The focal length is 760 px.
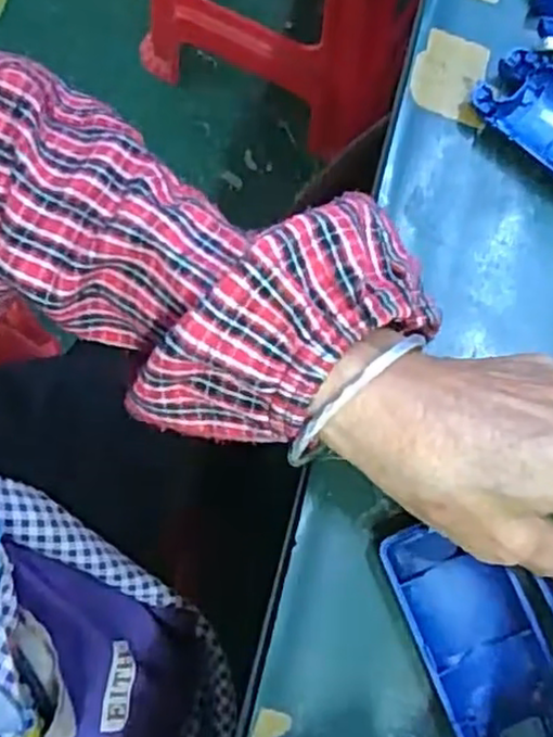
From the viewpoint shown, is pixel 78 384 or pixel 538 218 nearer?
pixel 538 218

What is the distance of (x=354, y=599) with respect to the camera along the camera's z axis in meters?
0.310

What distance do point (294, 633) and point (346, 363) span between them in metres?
0.119

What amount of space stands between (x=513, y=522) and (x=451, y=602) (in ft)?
0.238

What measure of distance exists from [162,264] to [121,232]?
0.058 feet

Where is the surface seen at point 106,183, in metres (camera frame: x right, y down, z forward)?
(-0.062, -0.068, 0.278)

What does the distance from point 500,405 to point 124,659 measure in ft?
1.200

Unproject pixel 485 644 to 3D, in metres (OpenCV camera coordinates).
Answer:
(0.083, 0.108, 0.307)

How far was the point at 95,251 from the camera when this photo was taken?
26.9 cm

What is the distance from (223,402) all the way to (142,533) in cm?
38.8

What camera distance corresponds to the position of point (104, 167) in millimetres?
279

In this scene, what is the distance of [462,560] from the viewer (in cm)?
31.6

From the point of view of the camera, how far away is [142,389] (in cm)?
27.1

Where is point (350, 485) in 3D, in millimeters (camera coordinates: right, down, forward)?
(31, 48, 316)

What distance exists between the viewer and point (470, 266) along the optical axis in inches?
13.26

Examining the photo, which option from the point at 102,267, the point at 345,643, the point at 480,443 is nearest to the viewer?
the point at 480,443

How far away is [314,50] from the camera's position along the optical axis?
3.052 feet

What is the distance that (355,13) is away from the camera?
2.816 feet

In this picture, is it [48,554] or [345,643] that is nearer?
[345,643]

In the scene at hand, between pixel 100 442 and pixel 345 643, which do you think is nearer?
pixel 345 643

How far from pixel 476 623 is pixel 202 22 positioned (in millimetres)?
887

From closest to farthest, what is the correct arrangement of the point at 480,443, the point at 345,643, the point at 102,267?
1. the point at 480,443
2. the point at 102,267
3. the point at 345,643

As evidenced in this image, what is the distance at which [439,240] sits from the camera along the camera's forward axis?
341 mm
